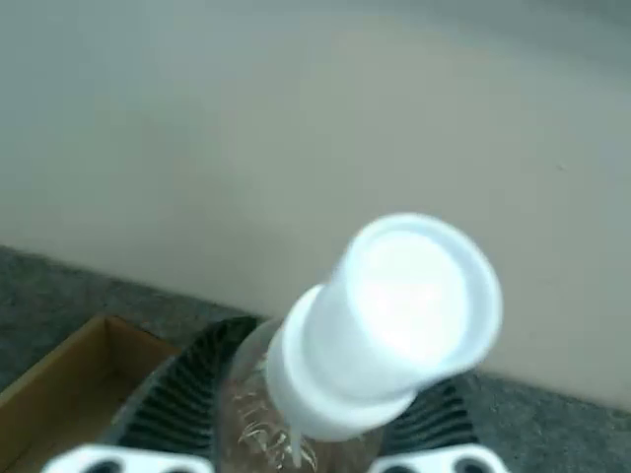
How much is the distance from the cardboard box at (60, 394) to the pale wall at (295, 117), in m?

0.186 meters.

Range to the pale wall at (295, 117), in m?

0.227 meters.

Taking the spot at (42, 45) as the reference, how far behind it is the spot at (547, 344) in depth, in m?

0.073 meters.

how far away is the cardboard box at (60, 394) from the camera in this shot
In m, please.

0.229 meters.

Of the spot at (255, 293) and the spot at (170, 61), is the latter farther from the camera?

No.

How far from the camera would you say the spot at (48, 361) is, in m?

0.216 meters.

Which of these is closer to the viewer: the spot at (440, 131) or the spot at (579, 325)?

The spot at (440, 131).

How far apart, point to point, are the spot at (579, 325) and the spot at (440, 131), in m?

0.165 meters.

